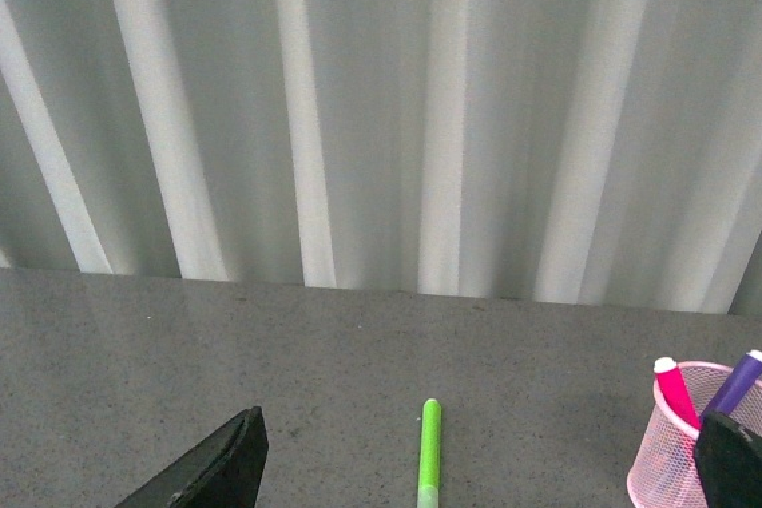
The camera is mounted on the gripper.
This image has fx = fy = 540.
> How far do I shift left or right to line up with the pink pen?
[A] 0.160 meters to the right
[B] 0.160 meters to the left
[A] 0.160 meters to the right
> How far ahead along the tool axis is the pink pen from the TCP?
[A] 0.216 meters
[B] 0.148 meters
[A] 0.216 meters
